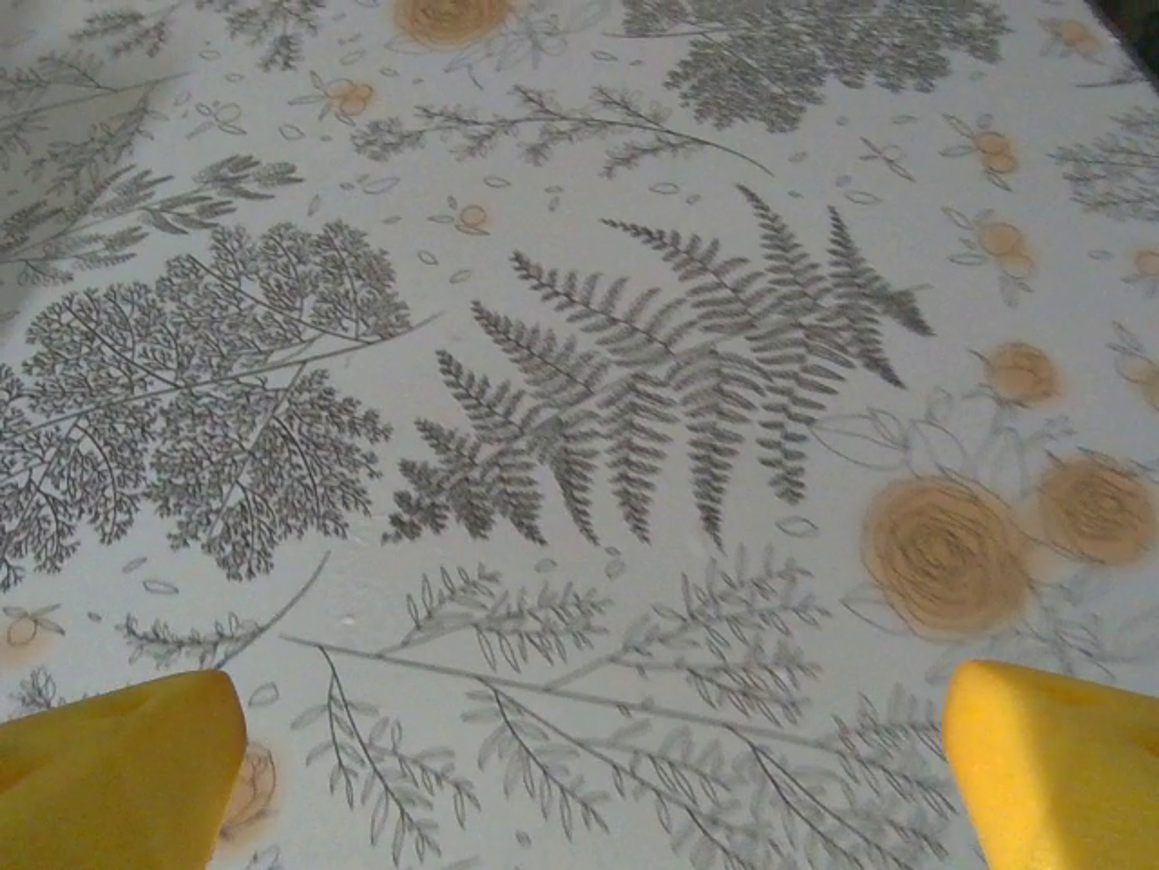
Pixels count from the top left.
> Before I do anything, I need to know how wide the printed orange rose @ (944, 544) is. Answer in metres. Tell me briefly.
A grasp on the printed orange rose @ (944, 544) requires a jaw opening of about 0.040m.
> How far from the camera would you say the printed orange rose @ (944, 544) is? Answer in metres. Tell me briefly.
In camera coordinates, the printed orange rose @ (944, 544) has a depth of 0.174m.
